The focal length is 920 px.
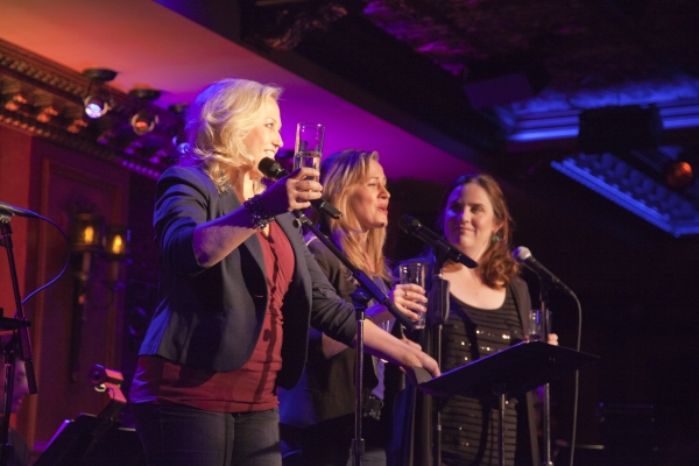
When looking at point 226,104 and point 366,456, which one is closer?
point 226,104

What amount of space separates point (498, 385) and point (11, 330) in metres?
1.59

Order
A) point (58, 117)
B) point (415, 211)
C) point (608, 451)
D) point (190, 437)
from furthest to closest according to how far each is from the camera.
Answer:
point (415, 211)
point (58, 117)
point (608, 451)
point (190, 437)

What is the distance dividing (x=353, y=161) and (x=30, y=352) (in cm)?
141

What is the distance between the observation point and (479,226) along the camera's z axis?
4.10 m

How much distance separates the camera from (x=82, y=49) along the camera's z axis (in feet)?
18.0

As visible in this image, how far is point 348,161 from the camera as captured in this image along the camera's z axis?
3.62 meters

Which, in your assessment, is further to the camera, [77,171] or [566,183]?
[566,183]

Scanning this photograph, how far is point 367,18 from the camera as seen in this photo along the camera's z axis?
6.41 meters

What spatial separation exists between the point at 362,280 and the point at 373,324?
233 mm

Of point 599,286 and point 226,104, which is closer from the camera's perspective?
point 226,104

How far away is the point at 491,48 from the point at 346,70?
48.1 inches

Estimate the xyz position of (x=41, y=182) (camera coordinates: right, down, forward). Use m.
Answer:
(-2.05, -0.34, 6.08)

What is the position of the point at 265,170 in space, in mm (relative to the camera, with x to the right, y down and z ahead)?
(-223, -164, 2412)

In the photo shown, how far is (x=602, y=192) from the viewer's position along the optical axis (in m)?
9.75

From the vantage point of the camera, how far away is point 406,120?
704 centimetres

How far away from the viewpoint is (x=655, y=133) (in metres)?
7.26

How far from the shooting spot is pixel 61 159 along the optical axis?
6281 mm

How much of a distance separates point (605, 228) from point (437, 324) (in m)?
7.59

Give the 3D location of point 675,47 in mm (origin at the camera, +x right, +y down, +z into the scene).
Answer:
(2391, -1365, 6723)

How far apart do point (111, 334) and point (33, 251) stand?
3.33 ft

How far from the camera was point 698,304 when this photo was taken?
1084 cm

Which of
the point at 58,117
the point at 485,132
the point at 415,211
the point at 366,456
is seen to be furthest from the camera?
the point at 415,211
